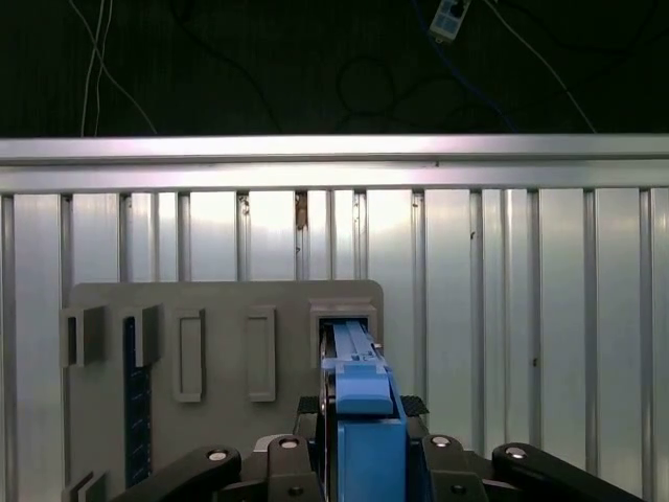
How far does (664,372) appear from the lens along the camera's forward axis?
28.6cm

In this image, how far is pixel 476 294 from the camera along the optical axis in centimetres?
28.7

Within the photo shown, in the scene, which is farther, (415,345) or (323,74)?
(323,74)

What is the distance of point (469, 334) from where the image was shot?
28.5 centimetres

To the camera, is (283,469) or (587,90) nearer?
(283,469)

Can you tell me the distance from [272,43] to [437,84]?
46.0 cm

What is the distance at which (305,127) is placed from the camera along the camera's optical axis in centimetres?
111.4

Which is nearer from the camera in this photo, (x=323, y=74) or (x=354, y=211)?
(x=354, y=211)

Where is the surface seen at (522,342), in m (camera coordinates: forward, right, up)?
(0.286, 0.132, -0.060)

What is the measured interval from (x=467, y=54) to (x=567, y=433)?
3.573 feet

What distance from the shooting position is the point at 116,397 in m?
0.273

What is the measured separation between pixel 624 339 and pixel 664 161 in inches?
5.01

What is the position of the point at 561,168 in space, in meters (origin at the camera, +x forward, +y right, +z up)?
(0.286, 0.160, 0.060)

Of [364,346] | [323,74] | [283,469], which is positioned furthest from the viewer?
[323,74]

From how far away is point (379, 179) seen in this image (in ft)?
0.935

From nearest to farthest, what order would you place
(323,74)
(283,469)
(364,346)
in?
(283,469) < (364,346) < (323,74)

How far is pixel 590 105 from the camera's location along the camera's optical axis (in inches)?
44.39

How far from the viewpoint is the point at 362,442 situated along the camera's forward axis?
0.121m

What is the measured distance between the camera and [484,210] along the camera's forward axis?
0.285 metres

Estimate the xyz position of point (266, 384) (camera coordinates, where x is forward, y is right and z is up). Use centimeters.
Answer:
(26.5, -4.2, -8.2)

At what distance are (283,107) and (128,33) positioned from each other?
1.549 feet

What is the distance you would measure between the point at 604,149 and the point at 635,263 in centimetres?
8.2

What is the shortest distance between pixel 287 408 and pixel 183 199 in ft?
0.521
